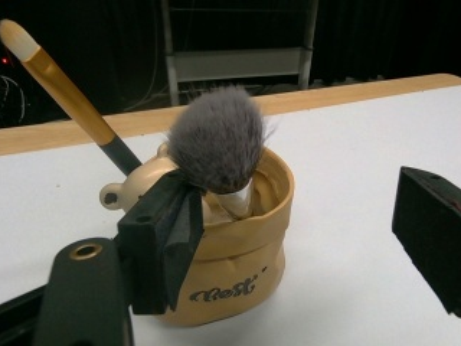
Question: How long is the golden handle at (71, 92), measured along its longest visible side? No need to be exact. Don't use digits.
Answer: six centimetres

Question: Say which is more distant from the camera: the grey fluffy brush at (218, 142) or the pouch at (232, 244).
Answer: the pouch

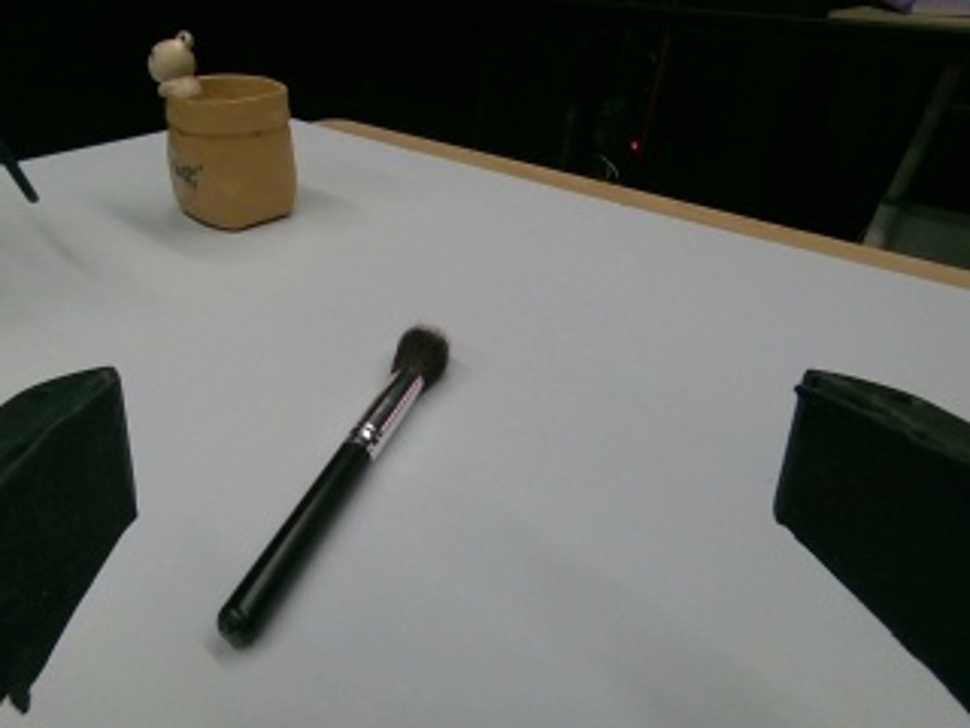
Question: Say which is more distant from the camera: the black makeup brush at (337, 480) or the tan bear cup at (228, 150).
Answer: the tan bear cup

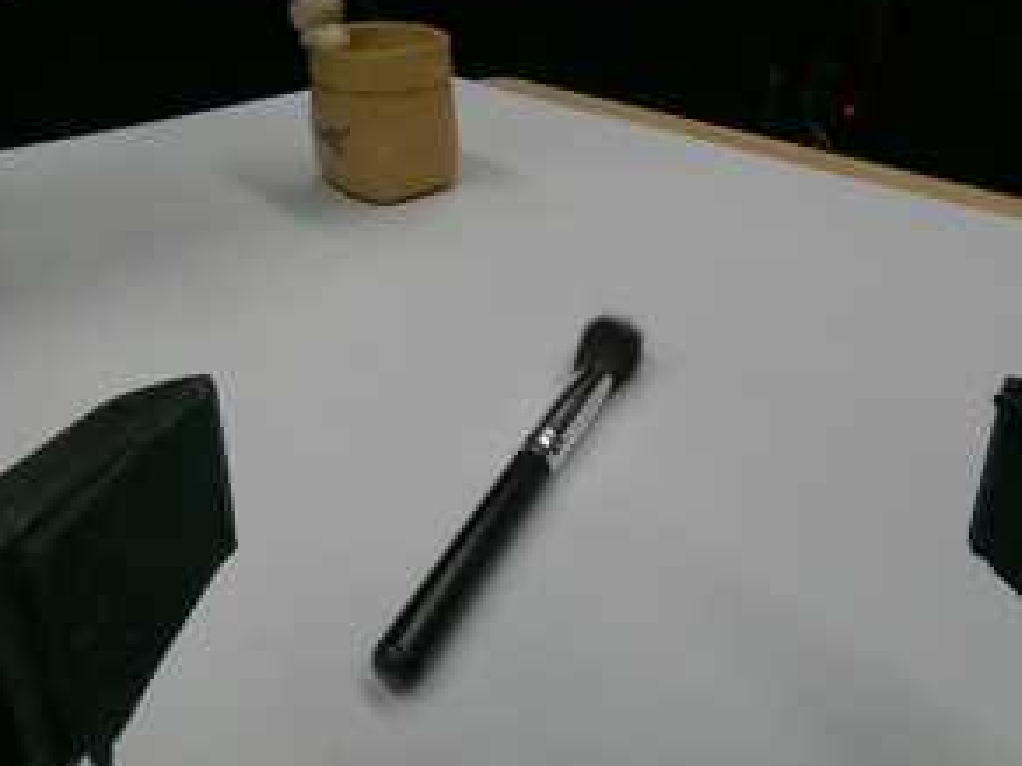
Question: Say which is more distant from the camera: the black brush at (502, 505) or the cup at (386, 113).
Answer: the cup

